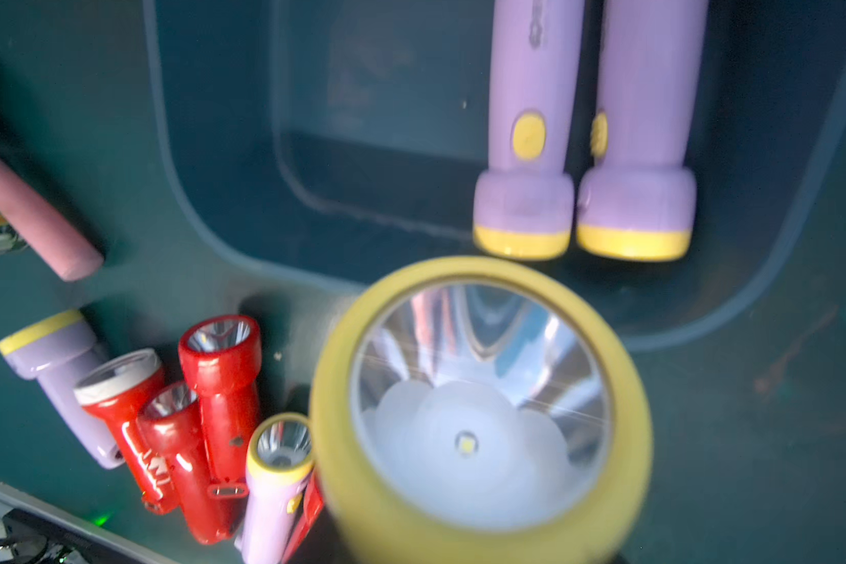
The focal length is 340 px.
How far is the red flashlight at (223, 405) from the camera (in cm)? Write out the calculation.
Actual size ≈ 12.4 cm
Edges: (217, 317), (231, 497)
Apparent size = √((231 - 217)² + (497 - 317)²) = 181 px
Distance from the camera = focal length · actual size / apparent size = 340 · 12.4 / 181 = 23.3 cm
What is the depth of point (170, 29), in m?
0.139
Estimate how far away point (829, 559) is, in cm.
20.3
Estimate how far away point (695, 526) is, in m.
0.216
